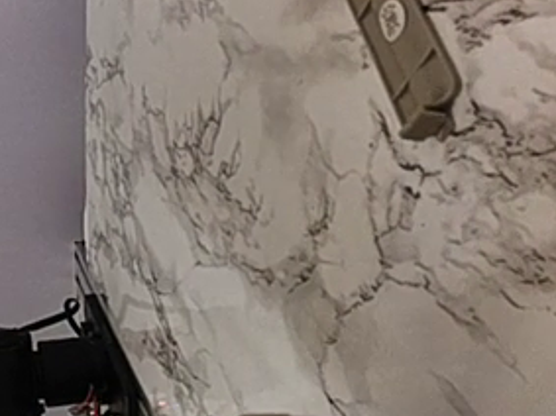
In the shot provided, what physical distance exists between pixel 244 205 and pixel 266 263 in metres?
0.031

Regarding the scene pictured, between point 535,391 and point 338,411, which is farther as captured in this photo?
point 338,411

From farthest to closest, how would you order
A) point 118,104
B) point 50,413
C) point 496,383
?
1. point 50,413
2. point 118,104
3. point 496,383

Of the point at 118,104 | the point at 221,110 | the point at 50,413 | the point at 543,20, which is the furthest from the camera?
the point at 50,413

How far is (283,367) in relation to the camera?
0.842 ft

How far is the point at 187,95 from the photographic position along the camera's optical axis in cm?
34.7

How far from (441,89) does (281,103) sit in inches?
3.71

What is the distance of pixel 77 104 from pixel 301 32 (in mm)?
553

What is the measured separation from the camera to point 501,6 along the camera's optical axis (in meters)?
0.139

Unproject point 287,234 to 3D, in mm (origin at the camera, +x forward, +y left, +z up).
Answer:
(248, -4, -10)

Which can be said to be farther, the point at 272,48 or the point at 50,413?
the point at 50,413

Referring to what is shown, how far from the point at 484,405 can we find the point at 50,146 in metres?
0.656

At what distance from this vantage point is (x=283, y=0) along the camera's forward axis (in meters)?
0.236

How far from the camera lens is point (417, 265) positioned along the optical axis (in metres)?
0.177

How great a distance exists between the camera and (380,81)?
0.185 metres

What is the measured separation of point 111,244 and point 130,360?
106 mm

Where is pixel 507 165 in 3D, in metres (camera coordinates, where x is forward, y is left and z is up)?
(0.143, -0.051, 0.009)

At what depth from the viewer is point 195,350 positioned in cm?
36.2

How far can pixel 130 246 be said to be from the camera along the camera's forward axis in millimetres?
498

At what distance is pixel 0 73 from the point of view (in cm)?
67.9

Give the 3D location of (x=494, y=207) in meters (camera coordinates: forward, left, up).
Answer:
(0.148, -0.049, 0.000)

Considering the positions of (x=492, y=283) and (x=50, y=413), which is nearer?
(x=492, y=283)

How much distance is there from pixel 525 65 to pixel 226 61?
17.7 centimetres
